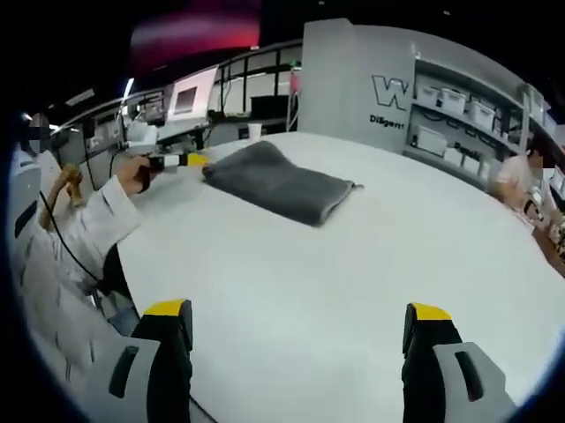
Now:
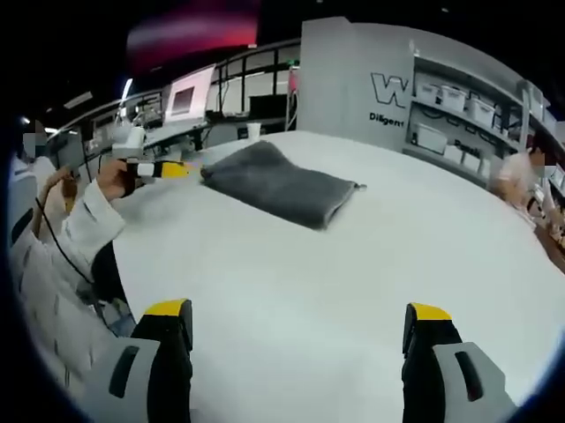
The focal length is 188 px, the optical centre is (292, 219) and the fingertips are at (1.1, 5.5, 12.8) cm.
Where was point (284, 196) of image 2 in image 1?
[283, 194]
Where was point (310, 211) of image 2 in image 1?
[307, 209]
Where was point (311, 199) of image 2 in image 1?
[308, 197]
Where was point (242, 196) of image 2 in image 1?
[242, 194]
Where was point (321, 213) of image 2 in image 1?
[318, 211]
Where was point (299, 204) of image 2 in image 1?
[297, 201]
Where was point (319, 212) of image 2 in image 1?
[316, 210]
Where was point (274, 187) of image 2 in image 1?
[273, 185]
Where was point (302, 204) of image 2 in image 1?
[299, 202]
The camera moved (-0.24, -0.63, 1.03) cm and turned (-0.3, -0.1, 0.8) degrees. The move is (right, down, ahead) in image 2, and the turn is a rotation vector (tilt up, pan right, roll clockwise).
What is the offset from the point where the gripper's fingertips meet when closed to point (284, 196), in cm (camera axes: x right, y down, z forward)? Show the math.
In image 1: (283, 194)
Lens distortion: small
With the camera's turn undone = (283, 194) rotated by (0.3, 0.1, -0.8) degrees = (283, 193)
Disparity in y = 193 − 196 = -3 px, too small to triangulate
Depth ≈ 32.7 cm
Right of the camera = (x − centre x) × depth ÷ focal length = (284 − 292) × 32.7 ÷ 188 = -1.4 cm
Down from the camera = (y − centre y) × depth ÷ focal length = (196 − 219) × 32.7 ÷ 188 = -4.0 cm
Offset = (right, down, depth) − fingertips = (-1.4, -4.0, 32.7) − (1.1, 5.5, 12.8) = (-2.5, -9.5, 19.9) cm
Is that point where the fingertips would close? no
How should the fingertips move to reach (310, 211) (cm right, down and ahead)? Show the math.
In image 1: (307, 209)
Lens distortion: small
With the camera's turn undone = (307, 209) rotated by (0.3, 0.1, -0.8) degrees = (307, 208)
Disparity in x = 307 − 310 = -3 px, too small to triangulate
Depth ≈ 29.3 cm
Right of the camera = (x − centre x) × depth ÷ focal length = (310 − 292) × 29.3 ÷ 188 = 2.8 cm
Down from the camera = (y − centre y) × depth ÷ focal length = (211 − 219) × 29.3 ÷ 188 = -1.2 cm
Offset = (right, down, depth) − fingertips = (2.8, -1.2, 29.3) − (1.1, 5.5, 12.8) = (1.7, -6.7, 16.5) cm
Is that point where the fingertips would close? no
